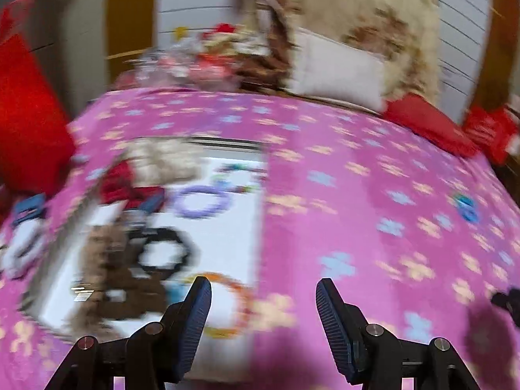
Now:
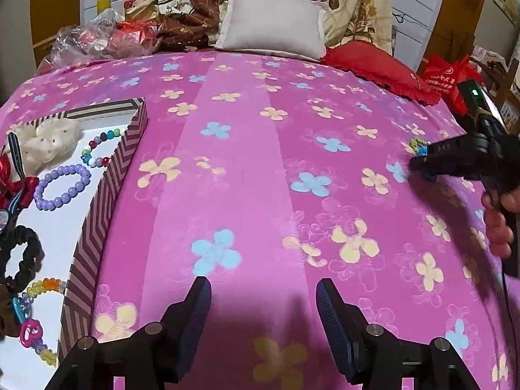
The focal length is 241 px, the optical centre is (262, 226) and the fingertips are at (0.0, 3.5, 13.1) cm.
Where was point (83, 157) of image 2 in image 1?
[216, 181]
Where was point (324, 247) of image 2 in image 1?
[402, 270]
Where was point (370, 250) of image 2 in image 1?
[430, 275]
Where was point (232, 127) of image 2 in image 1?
[331, 177]
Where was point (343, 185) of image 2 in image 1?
[410, 229]
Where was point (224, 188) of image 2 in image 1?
[336, 223]
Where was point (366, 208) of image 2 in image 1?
[425, 247]
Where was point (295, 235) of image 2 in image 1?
[385, 260]
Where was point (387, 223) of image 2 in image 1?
[439, 258]
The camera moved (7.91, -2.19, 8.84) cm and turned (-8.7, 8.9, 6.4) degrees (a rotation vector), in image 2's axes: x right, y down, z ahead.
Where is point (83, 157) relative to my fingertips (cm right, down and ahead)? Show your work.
In image 1: (216, 181)
Lens distortion: too large to triangulate
Depth: about 20.2 cm
Right of the camera: about -19.5 cm
Down from the camera: about -7.5 cm
Offset = (right, down, depth) - fingertips = (-19.5, -7.5, 20.2) - (0.0, 3.5, 13.1) = (-19.5, -11.0, 7.1) cm
Between the fingers? no
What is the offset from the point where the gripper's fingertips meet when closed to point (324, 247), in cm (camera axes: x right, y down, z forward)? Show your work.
In image 1: (402, 270)
Lens distortion: too large to triangulate
Depth: about 19.0 cm
Right of the camera: about 5.0 cm
Down from the camera: about 1.8 cm
Offset = (right, down, depth) - fingertips = (5.0, 1.8, 19.0) - (0.0, 3.5, 13.1) = (5.0, -1.7, 5.9) cm
Between the fingers? no
